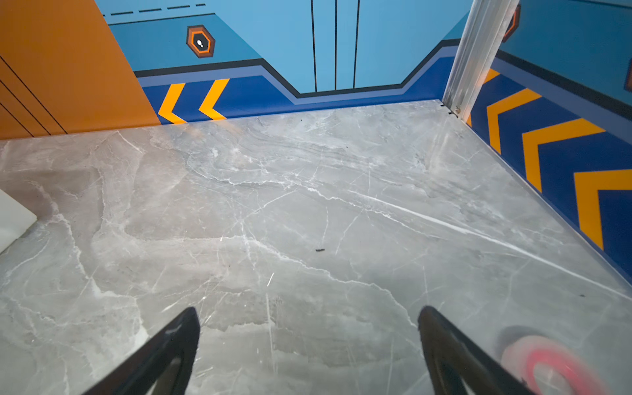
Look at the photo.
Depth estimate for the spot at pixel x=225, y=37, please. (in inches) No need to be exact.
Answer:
Approx. 14 inches.
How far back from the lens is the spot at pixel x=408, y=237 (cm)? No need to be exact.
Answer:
Approx. 21 centimetres.
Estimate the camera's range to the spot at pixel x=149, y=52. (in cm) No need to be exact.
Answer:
Approx. 38 centimetres.
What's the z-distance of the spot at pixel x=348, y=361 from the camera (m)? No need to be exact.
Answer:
Approx. 0.15 metres.
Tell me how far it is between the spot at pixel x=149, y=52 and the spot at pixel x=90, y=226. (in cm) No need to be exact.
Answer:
Approx. 29 centimetres.
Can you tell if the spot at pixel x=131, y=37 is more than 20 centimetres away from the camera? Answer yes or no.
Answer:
Yes.
